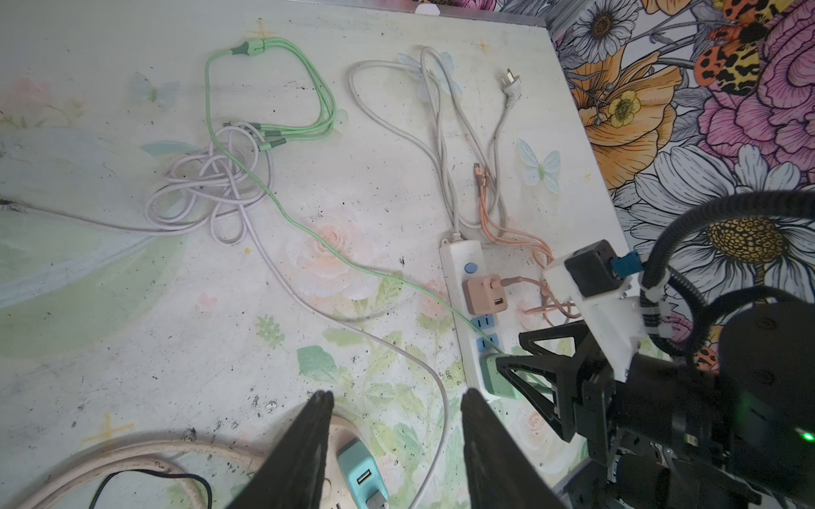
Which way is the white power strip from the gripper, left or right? right
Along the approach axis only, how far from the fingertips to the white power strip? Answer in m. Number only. 0.269
